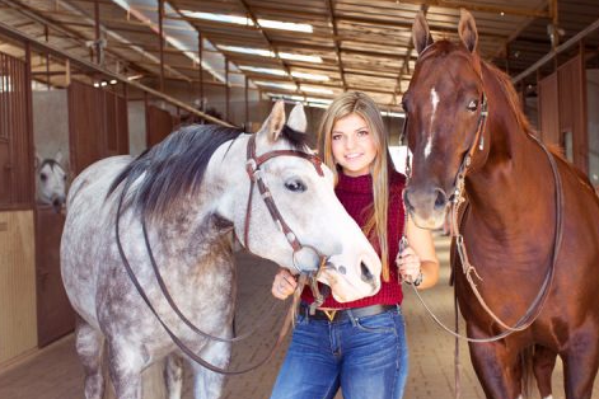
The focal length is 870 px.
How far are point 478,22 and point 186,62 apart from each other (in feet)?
30.2

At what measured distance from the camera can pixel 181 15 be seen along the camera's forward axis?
496 inches

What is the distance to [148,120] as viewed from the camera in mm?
10888

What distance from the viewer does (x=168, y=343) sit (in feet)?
9.37

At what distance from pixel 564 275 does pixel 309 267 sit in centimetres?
112

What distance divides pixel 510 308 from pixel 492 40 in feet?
28.5

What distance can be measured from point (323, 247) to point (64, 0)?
10.9 metres

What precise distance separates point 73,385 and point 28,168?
6.29ft

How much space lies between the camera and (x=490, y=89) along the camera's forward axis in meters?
2.72

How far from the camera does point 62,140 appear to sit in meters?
8.62

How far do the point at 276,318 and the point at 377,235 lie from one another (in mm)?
5684

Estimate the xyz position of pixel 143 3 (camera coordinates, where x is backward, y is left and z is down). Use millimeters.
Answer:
(-11934, 2152, -2704)

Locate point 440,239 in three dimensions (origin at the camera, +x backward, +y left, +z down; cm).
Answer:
(-1997, -327, 93)

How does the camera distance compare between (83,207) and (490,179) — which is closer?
(490,179)

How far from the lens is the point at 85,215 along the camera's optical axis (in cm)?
364

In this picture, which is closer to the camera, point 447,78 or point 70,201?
point 447,78

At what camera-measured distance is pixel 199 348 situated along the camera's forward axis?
287cm

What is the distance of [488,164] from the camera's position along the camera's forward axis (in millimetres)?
2745

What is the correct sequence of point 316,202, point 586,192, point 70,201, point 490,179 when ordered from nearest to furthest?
point 316,202 → point 490,179 → point 586,192 → point 70,201

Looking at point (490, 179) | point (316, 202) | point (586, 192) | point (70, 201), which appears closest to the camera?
point (316, 202)

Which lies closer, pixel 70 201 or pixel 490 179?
pixel 490 179

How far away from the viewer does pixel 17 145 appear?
6.30 m

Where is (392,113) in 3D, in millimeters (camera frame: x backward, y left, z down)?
(-24338, -2623, -2425)
